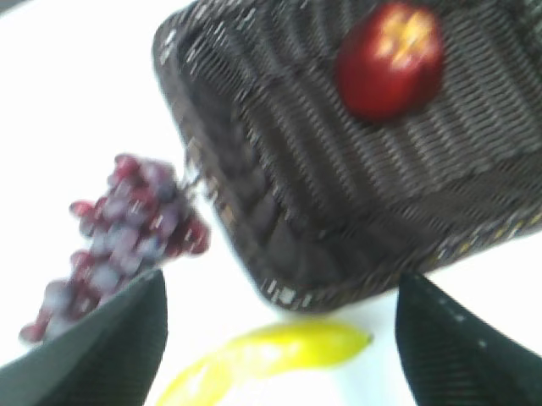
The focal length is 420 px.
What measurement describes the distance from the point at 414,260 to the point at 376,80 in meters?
0.129

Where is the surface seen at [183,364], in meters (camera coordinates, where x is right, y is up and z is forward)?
(-0.066, -0.132, 0.314)

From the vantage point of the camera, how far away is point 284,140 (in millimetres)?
316

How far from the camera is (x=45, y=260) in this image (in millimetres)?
308

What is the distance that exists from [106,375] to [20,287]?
0.273m

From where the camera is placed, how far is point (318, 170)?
317 millimetres

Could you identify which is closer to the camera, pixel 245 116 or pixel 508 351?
pixel 508 351

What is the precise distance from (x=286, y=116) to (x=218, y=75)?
0.059 meters

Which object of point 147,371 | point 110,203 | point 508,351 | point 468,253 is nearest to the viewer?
point 508,351

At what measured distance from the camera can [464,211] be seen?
260mm

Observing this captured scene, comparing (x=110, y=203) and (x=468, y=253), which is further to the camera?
(x=110, y=203)

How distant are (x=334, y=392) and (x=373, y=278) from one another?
13.7 centimetres

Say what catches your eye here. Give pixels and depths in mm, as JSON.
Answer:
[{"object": "blown-out white table", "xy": [76, 102], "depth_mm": 308}, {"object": "apple", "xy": [389, 61], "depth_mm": 283}]

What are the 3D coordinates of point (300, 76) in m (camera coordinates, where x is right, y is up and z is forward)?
(0.022, 0.086, 0.316)

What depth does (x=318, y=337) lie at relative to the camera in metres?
0.293

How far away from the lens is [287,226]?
313 millimetres

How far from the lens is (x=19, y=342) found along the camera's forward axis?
30.8cm

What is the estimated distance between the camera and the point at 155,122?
31.1 centimetres
